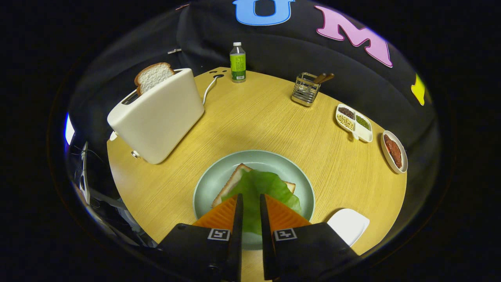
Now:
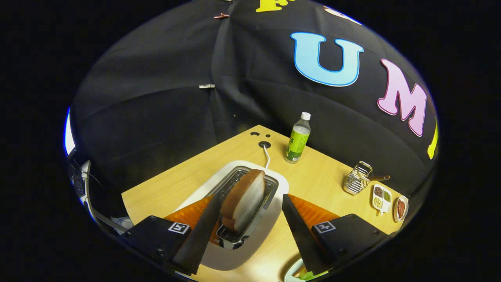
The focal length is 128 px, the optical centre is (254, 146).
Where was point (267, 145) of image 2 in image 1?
[220, 76]
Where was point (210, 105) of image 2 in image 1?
[179, 64]
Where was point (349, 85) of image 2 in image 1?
[285, 22]
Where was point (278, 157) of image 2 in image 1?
[226, 81]
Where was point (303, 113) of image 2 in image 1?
[235, 43]
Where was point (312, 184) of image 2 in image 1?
[253, 95]
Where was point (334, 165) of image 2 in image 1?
[286, 85]
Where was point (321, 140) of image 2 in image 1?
[273, 68]
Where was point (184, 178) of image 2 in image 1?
hidden
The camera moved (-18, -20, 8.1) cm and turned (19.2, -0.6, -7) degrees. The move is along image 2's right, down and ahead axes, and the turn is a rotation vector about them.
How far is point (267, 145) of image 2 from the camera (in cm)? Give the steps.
In image 1: (220, 76)
Lens distortion: too large to triangulate
Depth ≈ 56.3 cm
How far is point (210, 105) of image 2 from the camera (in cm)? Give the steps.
In image 1: (179, 64)
Lens distortion: too large to triangulate
Depth ≈ 74.0 cm
